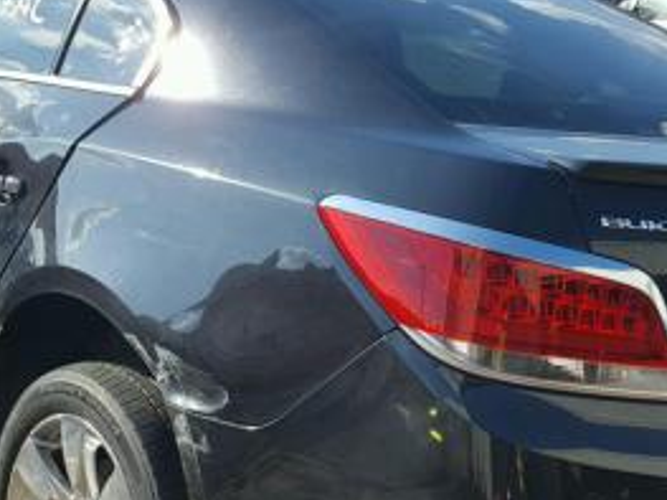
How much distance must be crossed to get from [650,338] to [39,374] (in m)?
1.38

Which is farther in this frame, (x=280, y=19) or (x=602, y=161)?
(x=280, y=19)

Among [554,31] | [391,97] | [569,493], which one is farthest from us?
[554,31]

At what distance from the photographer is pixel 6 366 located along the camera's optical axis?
3.13 m

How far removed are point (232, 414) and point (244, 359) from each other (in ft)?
0.33

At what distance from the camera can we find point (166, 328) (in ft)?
8.55

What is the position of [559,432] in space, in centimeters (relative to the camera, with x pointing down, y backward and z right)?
(28, -224, 34)

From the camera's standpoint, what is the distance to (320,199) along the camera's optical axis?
247cm

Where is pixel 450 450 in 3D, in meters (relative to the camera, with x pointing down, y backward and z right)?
(0.30, -2.24, 0.18)

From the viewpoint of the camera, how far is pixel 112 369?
2.77 m

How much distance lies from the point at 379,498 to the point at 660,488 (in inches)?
17.0

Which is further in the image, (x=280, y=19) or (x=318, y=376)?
(x=280, y=19)

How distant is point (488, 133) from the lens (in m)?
2.56

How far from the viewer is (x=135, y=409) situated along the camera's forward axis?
266 cm

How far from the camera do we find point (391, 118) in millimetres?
2585

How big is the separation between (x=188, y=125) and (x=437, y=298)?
72 cm

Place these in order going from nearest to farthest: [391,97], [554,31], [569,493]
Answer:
[569,493] → [391,97] → [554,31]

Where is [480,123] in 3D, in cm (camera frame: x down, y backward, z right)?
(-23, -263, 26)

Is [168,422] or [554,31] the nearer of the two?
[168,422]

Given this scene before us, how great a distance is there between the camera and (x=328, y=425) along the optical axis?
7.78ft

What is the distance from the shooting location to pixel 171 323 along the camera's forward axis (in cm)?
260

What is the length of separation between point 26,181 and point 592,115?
1.15 meters

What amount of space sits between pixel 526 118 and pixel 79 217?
0.87m
